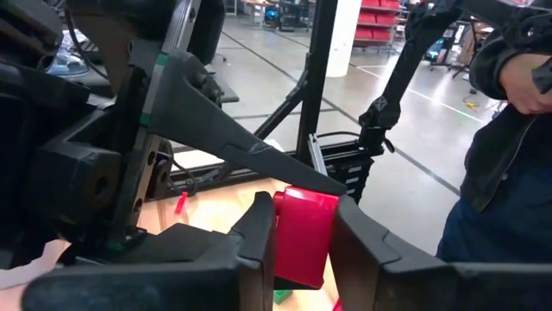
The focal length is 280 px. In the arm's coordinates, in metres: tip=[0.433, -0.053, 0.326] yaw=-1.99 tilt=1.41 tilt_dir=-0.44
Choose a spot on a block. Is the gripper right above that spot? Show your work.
Block: at (301, 235)
Going straight down, the gripper lands at: (304, 206)
Offset right in the picture ~ -0.003 m
Offset up in the picture ~ -0.016 m
Picture right, in the arm's axes = (cos(yaw), sin(yaw)) = (cos(-1.99), sin(-1.99)) = (-0.407, -0.913)
Picture up, in the arm's axes = (-sin(yaw), cos(yaw)) = (0.913, -0.407)
Move = offset right * picture right + offset up * picture up = -0.003 * (-0.407, -0.913) + (-0.016) * (0.913, -0.407) = (-0.013, 0.009) m
Target = tip + move = (0.433, -0.053) + (-0.013, 0.009) = (0.420, -0.044) m
Distance to move = sqrt((-0.013)**2 + 0.009**2) = 0.016 m
Lined up (within 0.02 m)? 0.016 < 0.02, so yes
